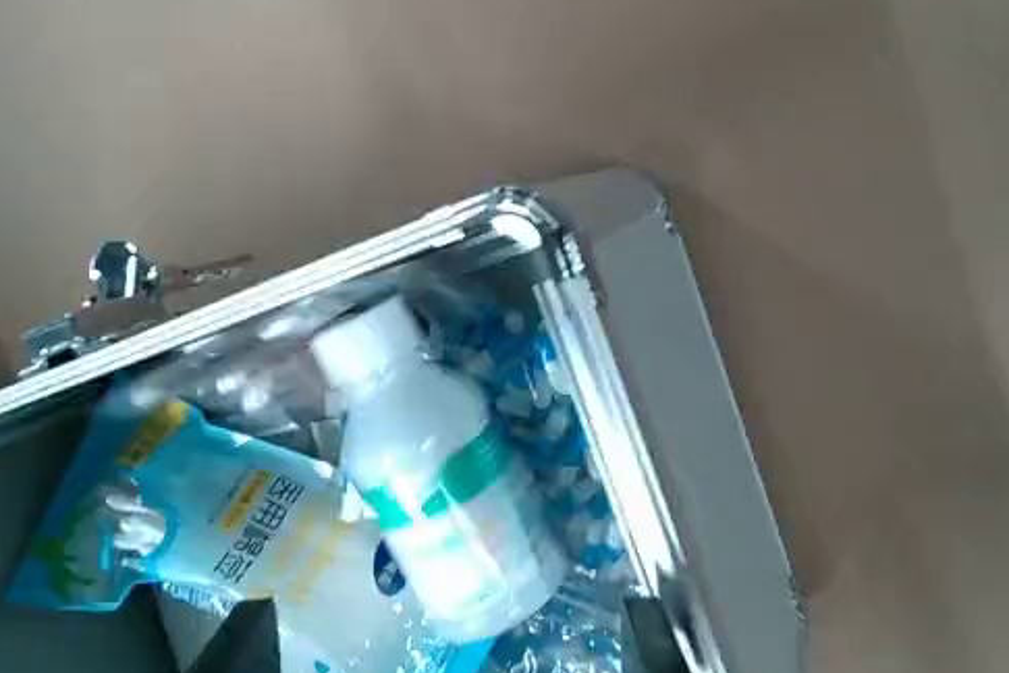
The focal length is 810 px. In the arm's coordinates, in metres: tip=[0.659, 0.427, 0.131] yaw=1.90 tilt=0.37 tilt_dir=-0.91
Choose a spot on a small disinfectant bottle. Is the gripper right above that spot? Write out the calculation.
Small disinfectant bottle: at (434, 493)
Going straight down, the gripper lands at: (569, 466)
Gap right in the image ≈ -0.029 m
Gap up in the image ≈ 0.001 m
Image right, in the arm's axes = (cos(yaw), sin(yaw)) = (cos(1.90), sin(1.90)) = (-0.323, 0.946)
Image up, in the arm's axes = (-sin(yaw), cos(yaw)) = (-0.946, -0.323)
Move = gap right * image right + gap up * image up = -0.029 * (-0.323, 0.946) + 0.001 * (-0.946, -0.323) = (0.008, -0.028) m
Target = tip + move = (0.659, 0.427) + (0.008, -0.028) = (0.667, 0.399) m
Distance to move = sqrt(0.008^2 + (-0.028)^2) = 0.029 m
Lined up (within 0.02 m)? 0.029 >= 0.02, so no
